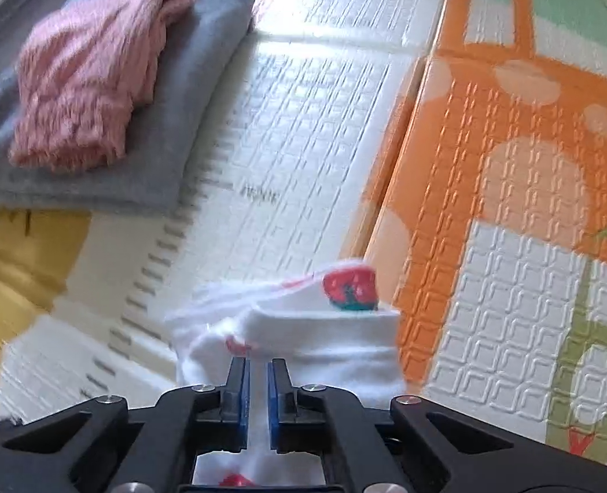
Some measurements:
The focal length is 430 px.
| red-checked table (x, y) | Not in frame |
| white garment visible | True |
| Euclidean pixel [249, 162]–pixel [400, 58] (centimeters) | 15.2 |
